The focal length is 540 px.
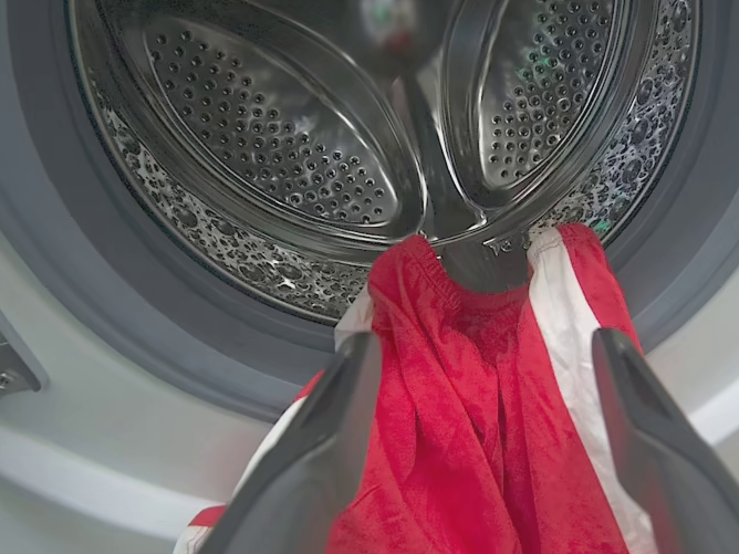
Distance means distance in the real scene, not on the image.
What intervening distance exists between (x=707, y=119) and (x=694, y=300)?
92mm

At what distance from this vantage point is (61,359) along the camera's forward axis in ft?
0.90

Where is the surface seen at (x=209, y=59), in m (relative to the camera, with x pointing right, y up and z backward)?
(-0.154, 0.215, -0.576)

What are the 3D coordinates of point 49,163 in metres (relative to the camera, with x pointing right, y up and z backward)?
(-0.119, 0.043, -0.229)

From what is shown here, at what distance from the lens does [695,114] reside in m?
0.24

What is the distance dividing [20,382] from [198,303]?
83 mm

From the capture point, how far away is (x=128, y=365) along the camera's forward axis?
0.28 metres

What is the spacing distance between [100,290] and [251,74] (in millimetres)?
383

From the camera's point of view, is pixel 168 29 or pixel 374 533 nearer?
pixel 374 533

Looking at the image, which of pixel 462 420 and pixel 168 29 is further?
pixel 168 29

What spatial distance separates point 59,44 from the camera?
0.769 ft

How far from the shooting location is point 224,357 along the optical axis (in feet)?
0.90

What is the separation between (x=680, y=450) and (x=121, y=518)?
31.3 cm

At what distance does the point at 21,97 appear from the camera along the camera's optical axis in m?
0.21

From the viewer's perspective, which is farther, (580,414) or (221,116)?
(221,116)

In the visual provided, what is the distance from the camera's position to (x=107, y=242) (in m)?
0.25

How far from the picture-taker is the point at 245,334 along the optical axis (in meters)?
0.29

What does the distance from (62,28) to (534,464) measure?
0.28 meters

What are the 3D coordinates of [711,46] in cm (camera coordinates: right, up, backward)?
(15.7, 10.8, -22.4)

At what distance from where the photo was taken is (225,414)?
0.29 metres

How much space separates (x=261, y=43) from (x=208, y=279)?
1.149 ft
